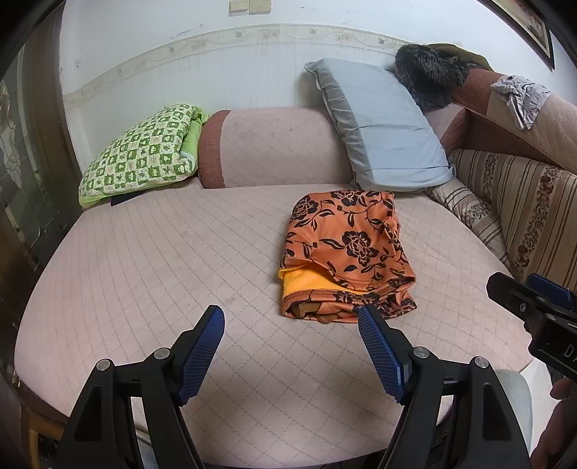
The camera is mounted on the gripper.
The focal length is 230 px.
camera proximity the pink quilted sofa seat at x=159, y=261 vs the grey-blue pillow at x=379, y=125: The pink quilted sofa seat.
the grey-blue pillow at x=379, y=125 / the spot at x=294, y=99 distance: 440 mm.
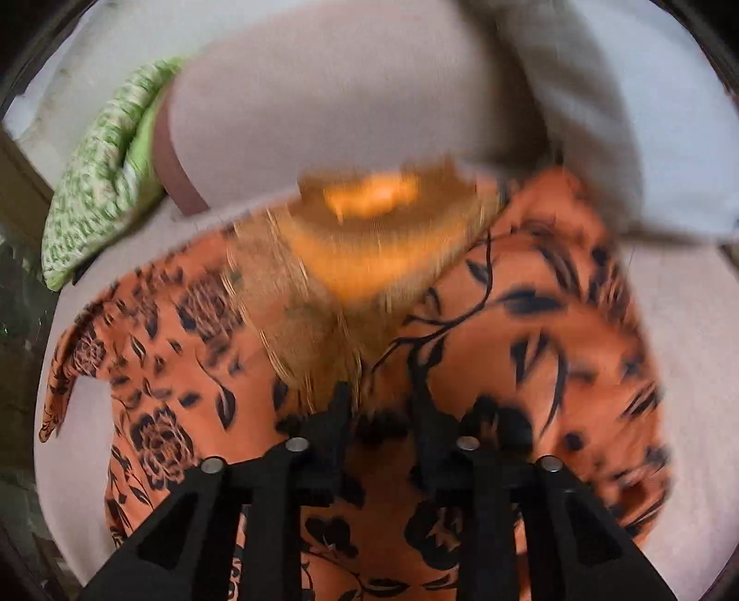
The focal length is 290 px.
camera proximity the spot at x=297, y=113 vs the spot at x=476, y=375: The spot at x=476, y=375.
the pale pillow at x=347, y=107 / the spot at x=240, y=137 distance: 127 mm.
